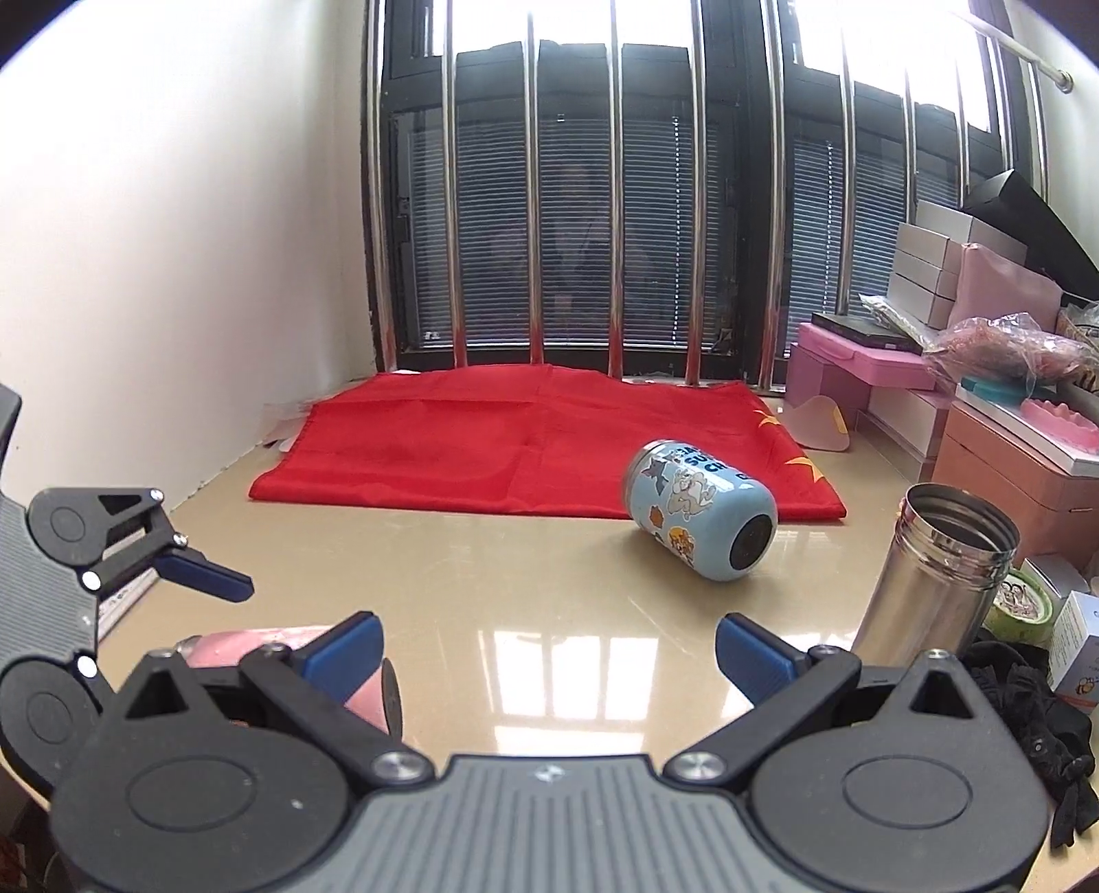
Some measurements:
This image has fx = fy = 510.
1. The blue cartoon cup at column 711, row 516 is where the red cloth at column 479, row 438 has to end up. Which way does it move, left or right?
right
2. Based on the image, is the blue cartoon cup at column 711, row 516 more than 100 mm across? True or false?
False.
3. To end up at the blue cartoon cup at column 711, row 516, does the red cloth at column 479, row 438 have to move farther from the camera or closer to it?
closer
